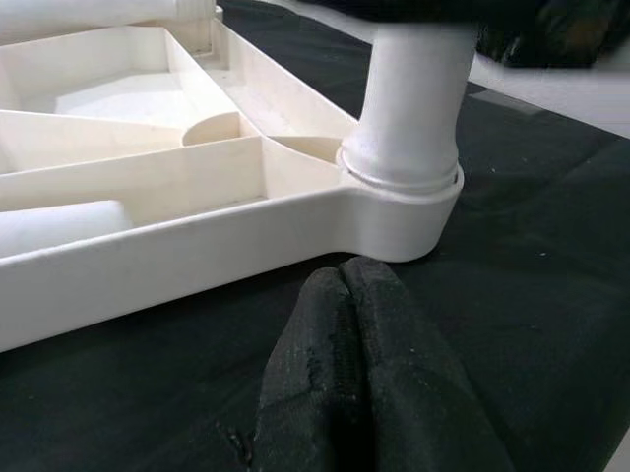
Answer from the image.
- Work out how far pixel (119, 64) is from pixel (327, 102).
A. 0.334 m
B. 0.207 m
- B
- Work out how far pixel (255, 71) is from pixel (260, 106).
A. 0.064 m
B. 0.035 m
- B
- Work out how far pixel (163, 418) is from pixel (217, 341).
A. 0.028 m
B. 0.039 m
C. 0.055 m
D. 0.077 m
- A
- Distance of pixel (339, 356) from the lens?
A. 0.013 m
B. 0.028 m
C. 0.006 m
D. 0.061 m
- D
- How far is pixel (217, 341) from where the picture was taken?
A. 0.065 m
B. 0.032 m
C. 0.267 m
D. 0.131 m
- D
- What is the distance between the camera and pixel (119, 64)?
A. 0.325 m
B. 0.672 m
C. 0.157 m
D. 0.076 m
- A
